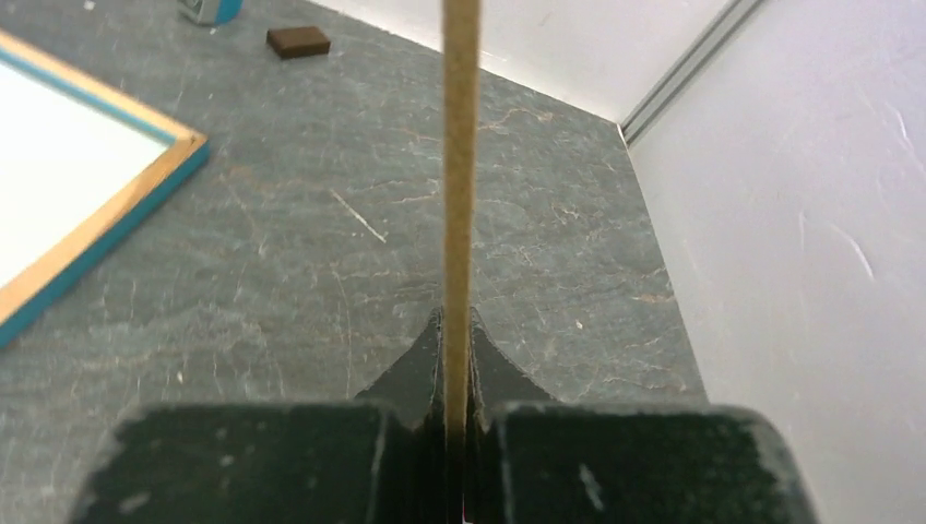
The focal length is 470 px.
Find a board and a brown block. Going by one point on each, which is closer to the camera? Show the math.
Board: pixel (97, 155), depth ≈ 34.2 cm
Brown block: pixel (297, 43), depth ≈ 48.7 cm
Depths: 34.2 < 48.7
Closer to the camera: board
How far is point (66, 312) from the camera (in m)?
0.283
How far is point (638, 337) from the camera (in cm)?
47.7
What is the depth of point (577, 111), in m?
0.687
